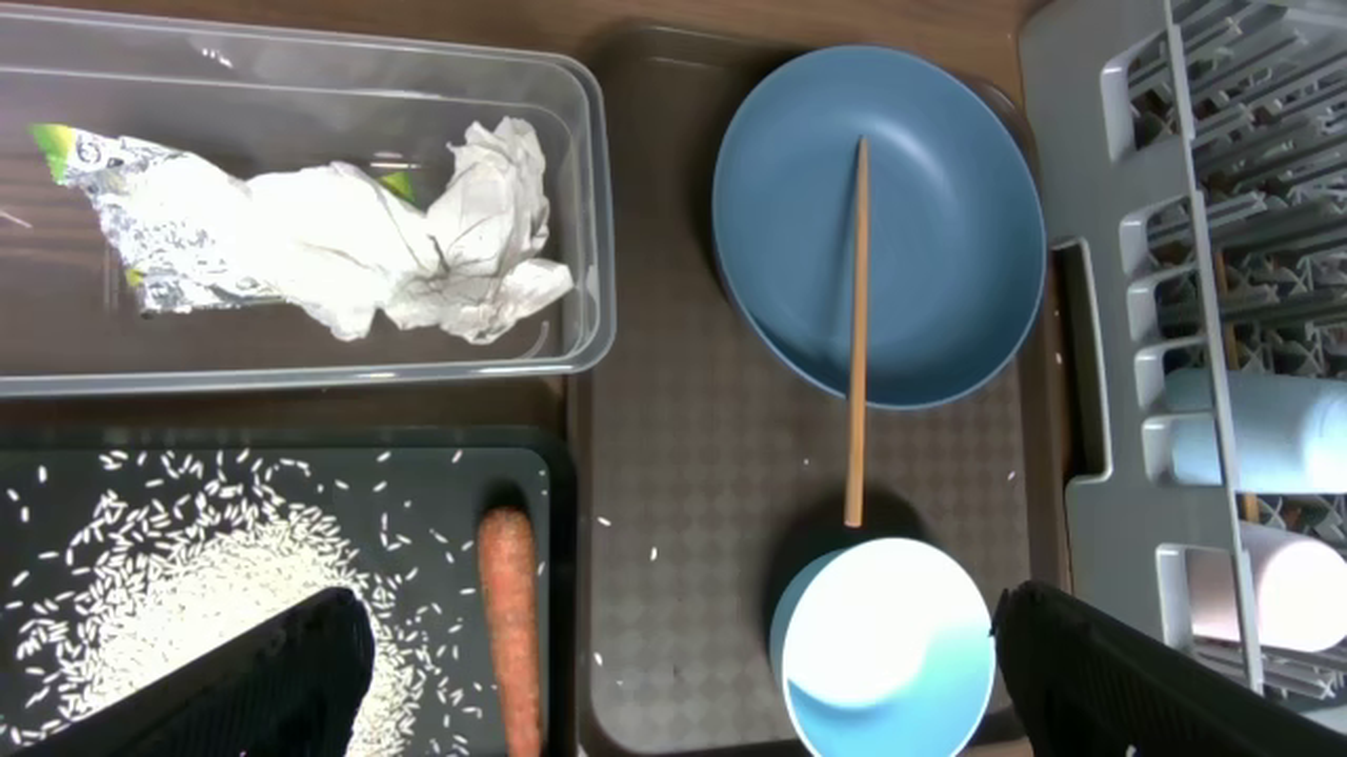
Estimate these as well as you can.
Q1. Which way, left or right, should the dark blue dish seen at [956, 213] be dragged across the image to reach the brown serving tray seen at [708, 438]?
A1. left

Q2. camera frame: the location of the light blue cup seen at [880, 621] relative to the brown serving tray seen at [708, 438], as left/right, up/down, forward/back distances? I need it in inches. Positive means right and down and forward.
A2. 3.9, 4.2, 0.4

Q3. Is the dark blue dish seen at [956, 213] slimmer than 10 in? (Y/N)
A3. Y.

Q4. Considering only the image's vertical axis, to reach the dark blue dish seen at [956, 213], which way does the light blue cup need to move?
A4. up

